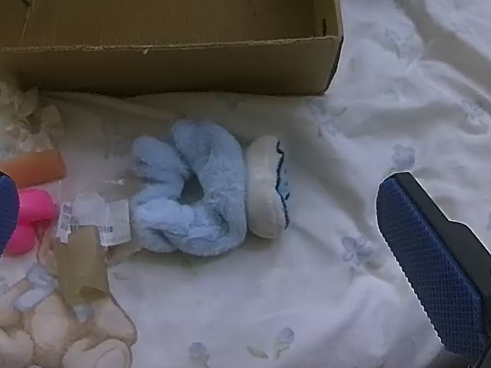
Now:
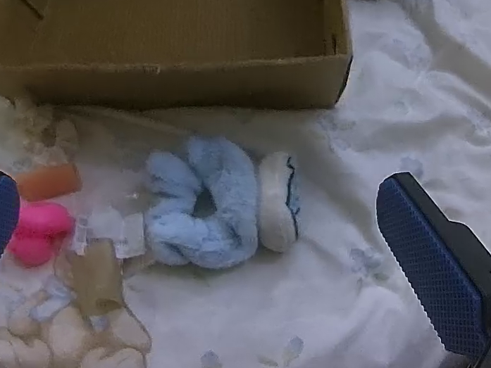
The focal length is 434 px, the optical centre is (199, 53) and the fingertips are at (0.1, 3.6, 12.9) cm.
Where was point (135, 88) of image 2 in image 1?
[122, 72]
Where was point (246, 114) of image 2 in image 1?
[235, 99]
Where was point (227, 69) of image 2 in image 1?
[214, 50]
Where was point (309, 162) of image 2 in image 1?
[299, 148]
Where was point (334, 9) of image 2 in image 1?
out of view
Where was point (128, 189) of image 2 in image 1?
[114, 175]
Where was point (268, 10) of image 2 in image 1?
out of view
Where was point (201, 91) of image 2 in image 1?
[188, 75]
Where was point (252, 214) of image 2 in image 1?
[240, 199]
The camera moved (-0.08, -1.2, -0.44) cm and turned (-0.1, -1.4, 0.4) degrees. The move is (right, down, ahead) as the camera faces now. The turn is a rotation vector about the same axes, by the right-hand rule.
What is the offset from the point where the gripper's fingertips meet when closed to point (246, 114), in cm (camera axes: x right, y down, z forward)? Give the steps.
In image 1: (235, 99)
Lens distortion: small
Without the rotation = (235, 99) rotated by (0.1, 1.4, -0.4) degrees = (246, 98)
Parallax in y = 98 - 114 = -16 px
Pixels from centre = 98 - 53 = 45 px
Depth = (focal length * move down - pixels from centre * move ahead) / parallax = (434 * (-1.2) - 45 * (-0.44)) / (-16) = (-520.8 - (-19.8)) / (-16) = -501 / (-16) = 31.3 cm
Right of the camera = (x - centre x) * depth / focal length = (246 - 199) * 31.3 / 434 = 3.4 cm
Down from the camera = (y - centre y) * depth / focal length = (114 - 53) * 31.3 / 434 = 4.4 cm
From the fingertips = (right, down, depth) - fingertips = (3.4, 4.4, 31.3) - (0.1, 3.6, 12.9) = (3.3, 0.8, 18.4) cm
If I closed now, would that point be between the fingertips? no
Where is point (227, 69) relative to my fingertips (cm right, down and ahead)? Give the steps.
In image 1: (214, 50)
Lens distortion: small
Without the rotation = (214, 50) rotated by (0.1, 1.4, -0.4) degrees = (225, 49)
Parallax in y = 49 - 69 = -20 px
Pixels from centre = 49 - 53 = -4 px
Depth = (focal length * move down - pixels from centre * move ahead) / parallax = (434 * (-1.2) - (-4) * (-0.44)) / (-20) = (-520.8 - 1.76) / (-20) = -522.56 / (-20) = 26.1 cm
Right of the camera = (x - centre x) * depth / focal length = (227 - 199) * 26.1 / 434 = 1.7 cm
Down from the camera = (y - centre y) * depth / focal length = (69 - 53) * 26.1 / 434 = 1.0 cm
From the fingertips = (right, down, depth) - fingertips = (1.7, 1.0, 26.1) - (0.1, 3.6, 12.9) = (1.6, -2.6, 13.2) cm
If I closed now, would that point be between the fingertips? no
